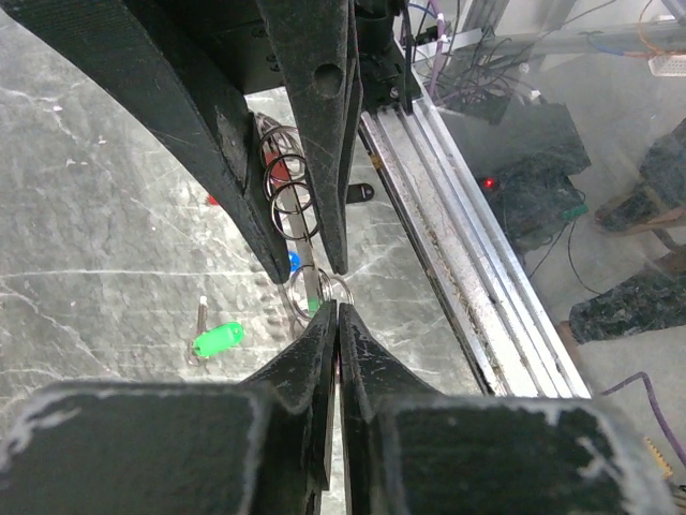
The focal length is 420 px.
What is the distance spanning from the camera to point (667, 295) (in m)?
0.448

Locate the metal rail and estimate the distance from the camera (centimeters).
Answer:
(450, 215), 46.7 centimeters

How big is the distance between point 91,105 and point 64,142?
0.055 m

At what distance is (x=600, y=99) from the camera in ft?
1.725

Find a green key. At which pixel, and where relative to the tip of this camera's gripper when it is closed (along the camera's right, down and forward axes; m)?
[217,340], offset (-0.124, 0.060, 0.261)

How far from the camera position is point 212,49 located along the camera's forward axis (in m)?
0.115

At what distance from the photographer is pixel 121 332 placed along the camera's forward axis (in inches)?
16.30

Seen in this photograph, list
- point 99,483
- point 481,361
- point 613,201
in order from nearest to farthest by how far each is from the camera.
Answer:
1. point 99,483
2. point 481,361
3. point 613,201

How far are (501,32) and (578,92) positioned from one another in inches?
5.15

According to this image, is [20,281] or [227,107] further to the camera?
[20,281]

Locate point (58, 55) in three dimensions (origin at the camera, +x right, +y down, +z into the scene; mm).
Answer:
(-351, -254, 514)

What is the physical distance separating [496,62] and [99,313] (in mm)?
556

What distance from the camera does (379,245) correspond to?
450 millimetres

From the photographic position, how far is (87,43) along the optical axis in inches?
3.38

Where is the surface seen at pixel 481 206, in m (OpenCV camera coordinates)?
(0.156, -0.060, 0.466)

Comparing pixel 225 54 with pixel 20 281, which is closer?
pixel 225 54

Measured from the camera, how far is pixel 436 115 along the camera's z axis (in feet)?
1.639

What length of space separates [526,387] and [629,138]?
1.105ft

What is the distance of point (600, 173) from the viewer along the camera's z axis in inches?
19.30
